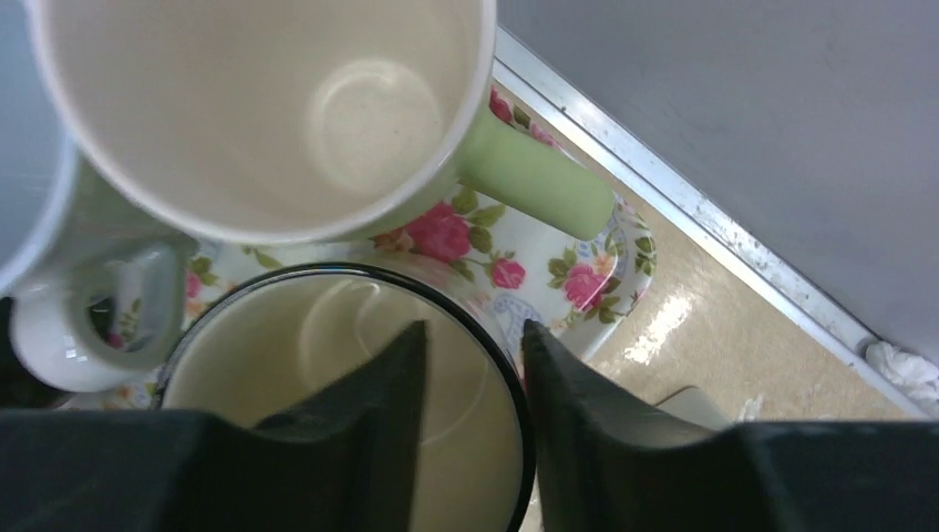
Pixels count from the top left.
the floral tray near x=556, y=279 offset from gripper (L/R) - 0.03 m to the right
the mug near x=226, y=126 along-axis distance ahead of gripper - 0.03 m
L/R offset from the gripper to the mug near x=226, y=126 - 0.06 m to the left
